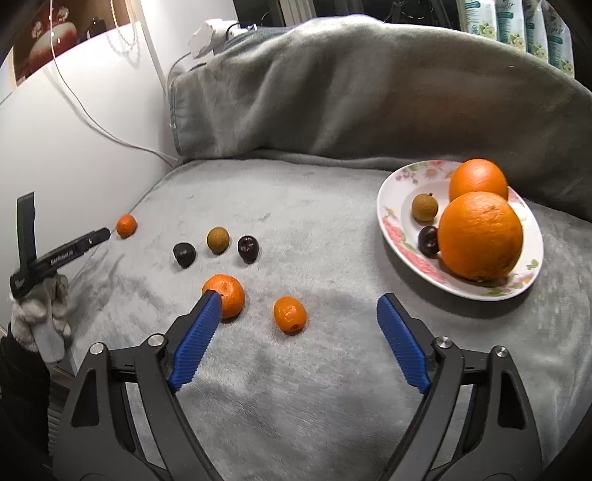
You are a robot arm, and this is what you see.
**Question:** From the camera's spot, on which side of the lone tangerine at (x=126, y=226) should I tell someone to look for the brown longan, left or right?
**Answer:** right

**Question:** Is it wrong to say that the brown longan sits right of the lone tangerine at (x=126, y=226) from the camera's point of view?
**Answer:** no

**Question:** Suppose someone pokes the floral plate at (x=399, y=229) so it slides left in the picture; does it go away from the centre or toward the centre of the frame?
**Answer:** toward the centre

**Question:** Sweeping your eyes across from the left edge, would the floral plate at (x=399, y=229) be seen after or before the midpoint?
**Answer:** after

